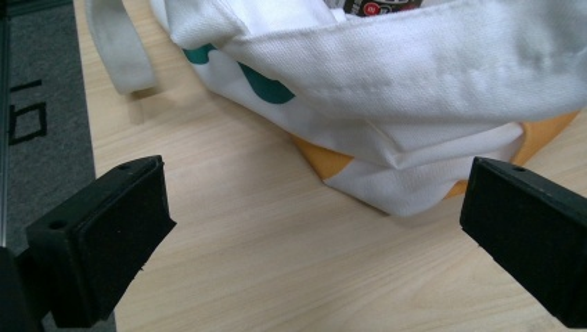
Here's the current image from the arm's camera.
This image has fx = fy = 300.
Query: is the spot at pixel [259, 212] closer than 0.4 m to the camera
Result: yes
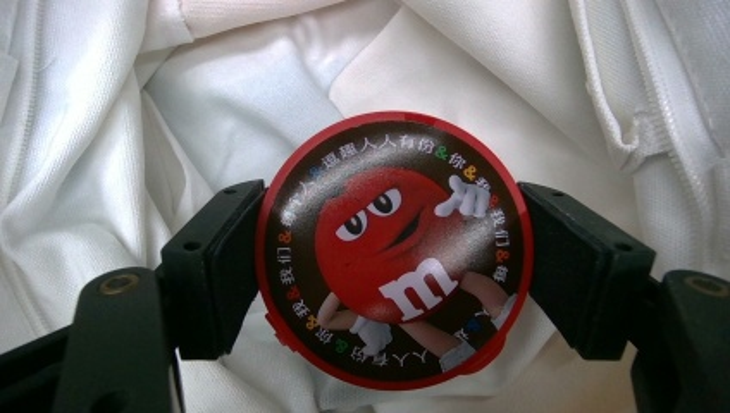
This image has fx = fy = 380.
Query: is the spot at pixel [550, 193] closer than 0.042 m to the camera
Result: no
